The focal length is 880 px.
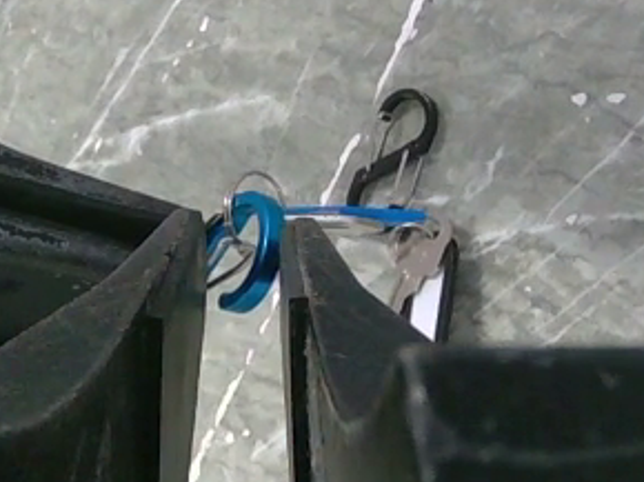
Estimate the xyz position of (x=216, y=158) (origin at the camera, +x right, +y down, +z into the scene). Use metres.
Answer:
(-0.043, -0.034, 0.354)

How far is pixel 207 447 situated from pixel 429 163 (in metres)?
0.14

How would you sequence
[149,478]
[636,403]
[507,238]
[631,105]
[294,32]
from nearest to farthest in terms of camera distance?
[636,403] → [149,478] → [631,105] → [507,238] → [294,32]

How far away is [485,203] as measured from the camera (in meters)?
0.28

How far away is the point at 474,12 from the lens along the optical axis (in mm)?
283

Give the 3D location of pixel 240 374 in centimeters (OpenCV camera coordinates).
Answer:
(-3.1, 4.9, 33.5)

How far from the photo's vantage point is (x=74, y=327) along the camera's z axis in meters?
0.09

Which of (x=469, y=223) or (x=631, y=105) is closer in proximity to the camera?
(x=631, y=105)

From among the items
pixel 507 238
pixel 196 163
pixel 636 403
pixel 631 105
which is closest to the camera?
pixel 636 403

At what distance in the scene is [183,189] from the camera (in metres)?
0.36

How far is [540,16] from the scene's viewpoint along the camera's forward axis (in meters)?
0.27

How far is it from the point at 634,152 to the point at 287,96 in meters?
0.14

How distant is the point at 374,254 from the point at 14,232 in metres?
0.17

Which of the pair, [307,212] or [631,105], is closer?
[631,105]

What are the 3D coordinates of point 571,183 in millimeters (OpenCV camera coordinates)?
(73, -17, 259)

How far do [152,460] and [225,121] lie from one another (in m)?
0.28

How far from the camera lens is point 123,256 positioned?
0.16 m

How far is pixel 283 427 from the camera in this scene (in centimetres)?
32.0

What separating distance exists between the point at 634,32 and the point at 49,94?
0.30 metres

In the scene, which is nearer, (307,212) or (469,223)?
(469,223)

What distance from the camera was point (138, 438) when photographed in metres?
0.08

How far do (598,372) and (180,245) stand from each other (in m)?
0.09

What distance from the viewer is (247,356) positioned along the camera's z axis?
33.3 centimetres
